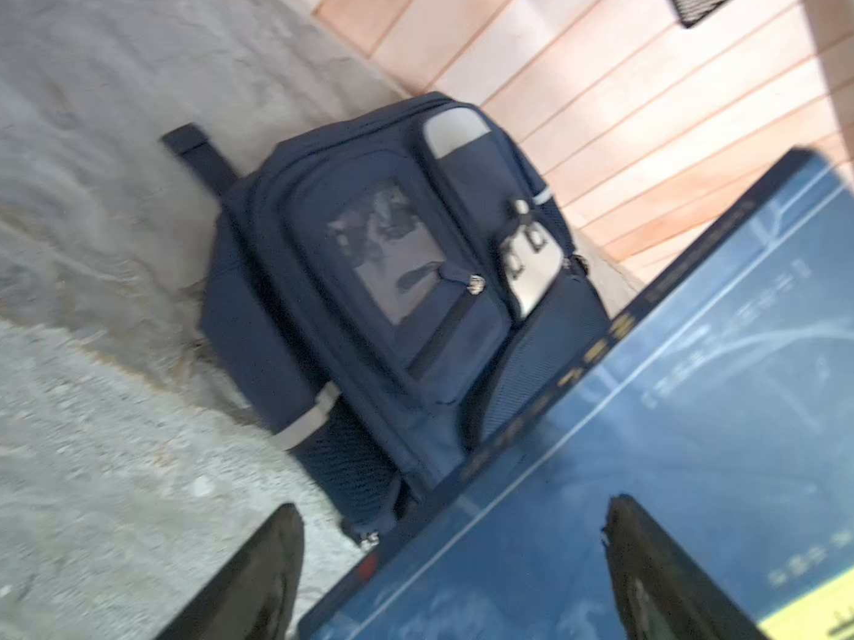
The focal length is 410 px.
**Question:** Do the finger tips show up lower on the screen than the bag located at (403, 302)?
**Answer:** Yes.

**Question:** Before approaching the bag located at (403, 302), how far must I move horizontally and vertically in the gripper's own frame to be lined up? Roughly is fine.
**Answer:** Left by 3 cm, then down by 5 cm.

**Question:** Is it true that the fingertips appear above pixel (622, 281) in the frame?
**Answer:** No.

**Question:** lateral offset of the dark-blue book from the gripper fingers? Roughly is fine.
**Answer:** Right by 8 cm.

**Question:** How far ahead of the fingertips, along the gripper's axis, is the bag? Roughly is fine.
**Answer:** ~18 cm.

